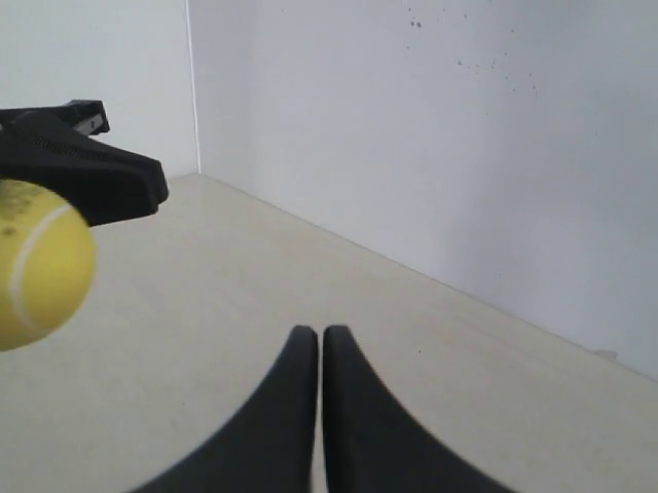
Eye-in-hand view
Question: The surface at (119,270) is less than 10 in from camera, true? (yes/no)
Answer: no

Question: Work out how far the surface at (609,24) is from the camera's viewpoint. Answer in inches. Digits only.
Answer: 17.7

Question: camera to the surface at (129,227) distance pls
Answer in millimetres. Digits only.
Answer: 802

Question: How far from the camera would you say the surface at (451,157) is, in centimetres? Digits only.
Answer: 60.2

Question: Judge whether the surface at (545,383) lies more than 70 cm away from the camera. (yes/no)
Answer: no

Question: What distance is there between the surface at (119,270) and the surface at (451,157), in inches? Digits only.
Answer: 17.7

